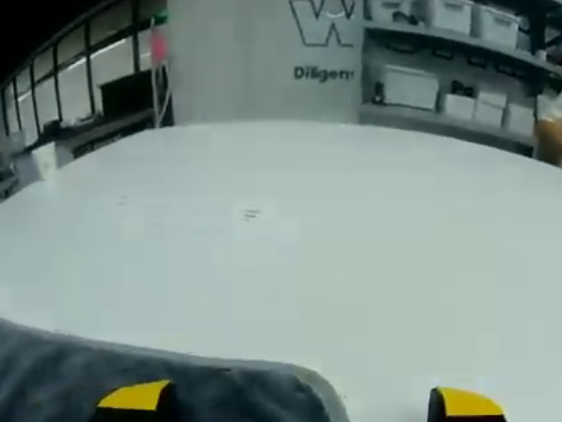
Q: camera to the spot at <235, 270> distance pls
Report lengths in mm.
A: That's 211 mm.
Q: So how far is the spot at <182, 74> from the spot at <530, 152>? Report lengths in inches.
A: About 118.6 in.
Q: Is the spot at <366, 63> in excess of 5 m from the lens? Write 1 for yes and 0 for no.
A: 0
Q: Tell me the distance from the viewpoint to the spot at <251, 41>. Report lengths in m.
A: Its depth is about 2.202 m.
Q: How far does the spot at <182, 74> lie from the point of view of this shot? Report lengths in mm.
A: I'd say 2340 mm.
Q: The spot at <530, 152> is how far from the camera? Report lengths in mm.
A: It's roughly 1735 mm from the lens.
